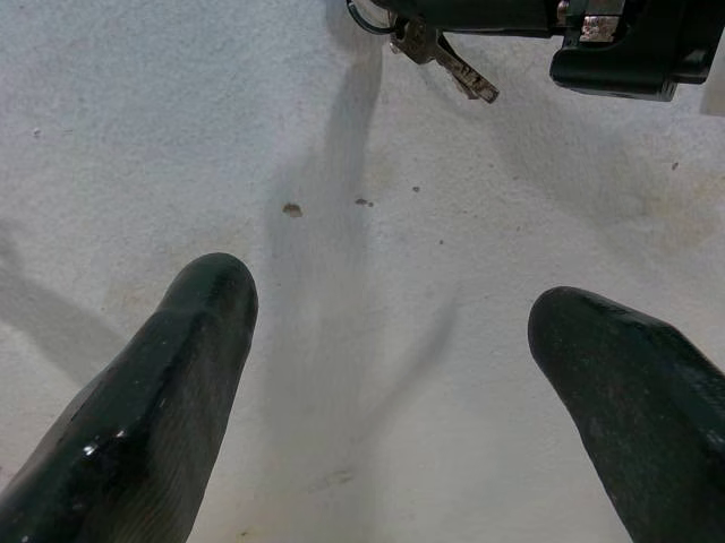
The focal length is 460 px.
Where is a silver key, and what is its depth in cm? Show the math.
Pixel: (424, 44)
Opposite edges: (402, 30), (498, 93)
Size in the image = √((498 − 402)² + (93 − 30)²) = 115 px
Real size ≈ 4.4 cm
Depth = focal length × real size ÷ size in the image = 460 × 4.4 ÷ 115 = 17.6 cm
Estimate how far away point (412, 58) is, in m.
0.180
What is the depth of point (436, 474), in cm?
32.1
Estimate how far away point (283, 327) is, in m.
0.246
